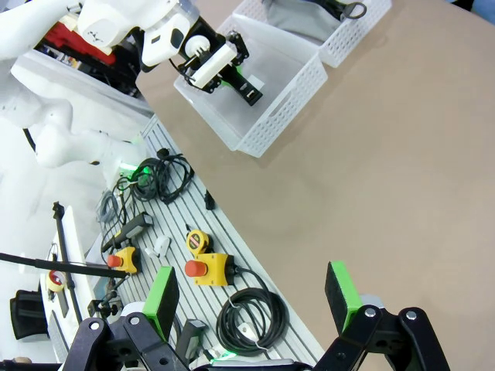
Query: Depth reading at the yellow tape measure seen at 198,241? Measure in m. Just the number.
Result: 0.669
